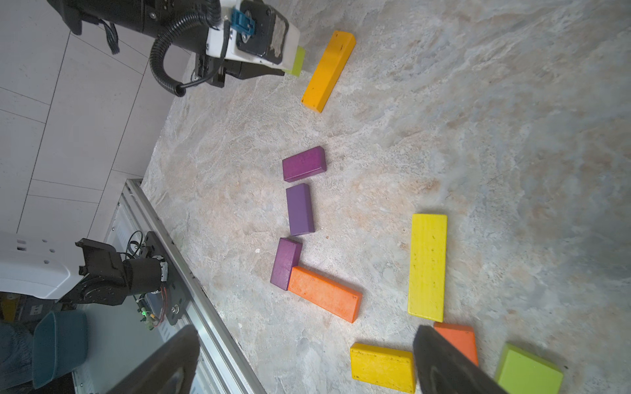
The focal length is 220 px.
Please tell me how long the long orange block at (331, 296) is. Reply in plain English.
The length of the long orange block at (331, 296) is about 9.1 centimetres.
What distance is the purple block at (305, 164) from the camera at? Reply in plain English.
In camera coordinates, the purple block at (305, 164) has a depth of 29.4 centimetres.
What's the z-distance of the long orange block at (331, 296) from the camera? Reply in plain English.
In this image, the depth of the long orange block at (331, 296) is roughly 25.4 centimetres.
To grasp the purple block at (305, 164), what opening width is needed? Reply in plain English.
The purple block at (305, 164) measures 3.3 centimetres across.
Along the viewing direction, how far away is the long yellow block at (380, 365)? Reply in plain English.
The long yellow block at (380, 365) sits 22.0 centimetres from the camera.
